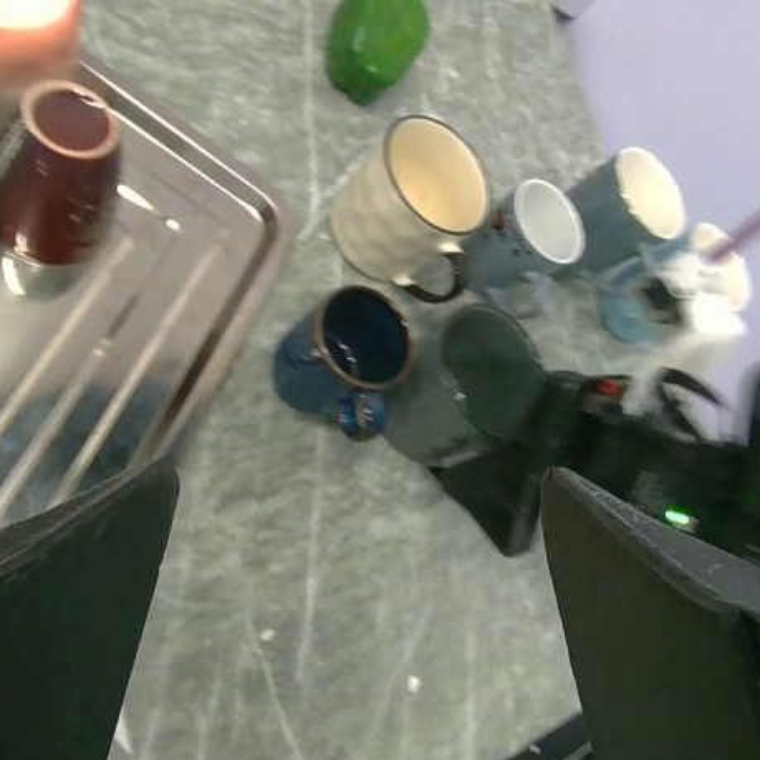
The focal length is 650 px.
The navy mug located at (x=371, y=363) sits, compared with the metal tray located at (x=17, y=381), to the right in the photo.
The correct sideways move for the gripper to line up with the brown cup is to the left.
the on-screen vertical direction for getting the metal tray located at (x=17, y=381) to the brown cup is up
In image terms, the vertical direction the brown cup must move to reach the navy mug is down.
